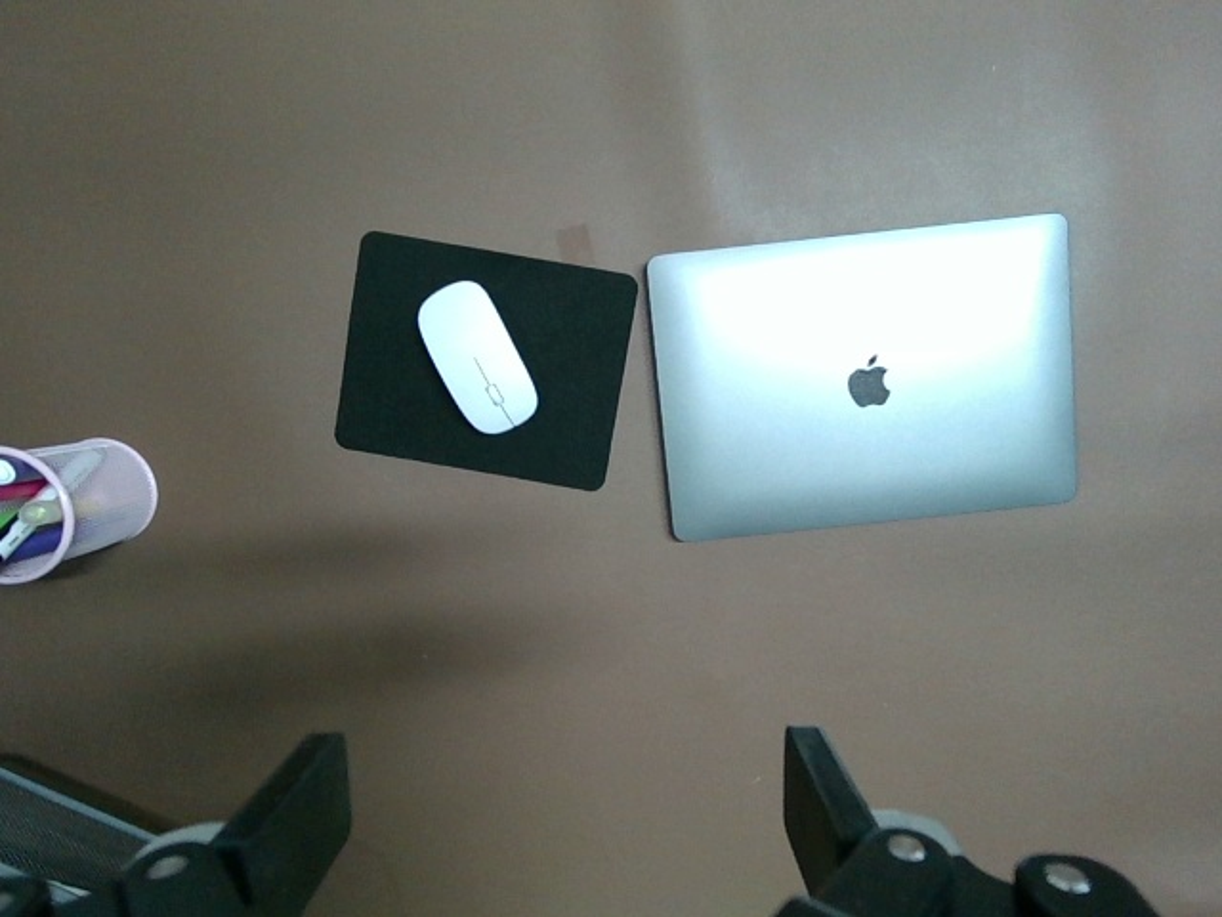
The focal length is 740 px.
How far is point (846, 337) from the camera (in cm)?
53.3
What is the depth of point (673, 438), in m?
0.54
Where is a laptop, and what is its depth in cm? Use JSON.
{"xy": [875, 377], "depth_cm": 53.6}
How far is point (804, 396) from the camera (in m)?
0.54
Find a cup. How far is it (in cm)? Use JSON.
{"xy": [96, 501], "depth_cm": 51.2}
